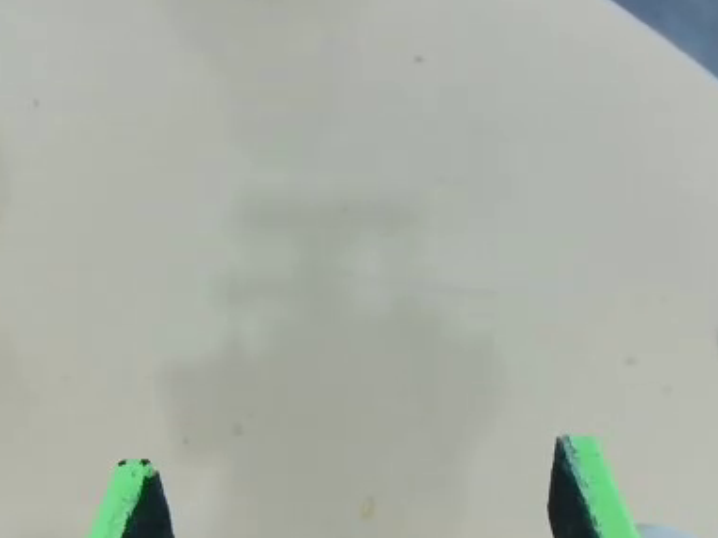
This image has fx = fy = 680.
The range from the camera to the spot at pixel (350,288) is 336 mm.
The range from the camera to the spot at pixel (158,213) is 322 mm.
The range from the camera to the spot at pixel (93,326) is 316 mm.
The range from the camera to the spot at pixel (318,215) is 334 mm.
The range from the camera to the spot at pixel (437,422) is 341 mm.
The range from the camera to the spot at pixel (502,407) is 346 mm.
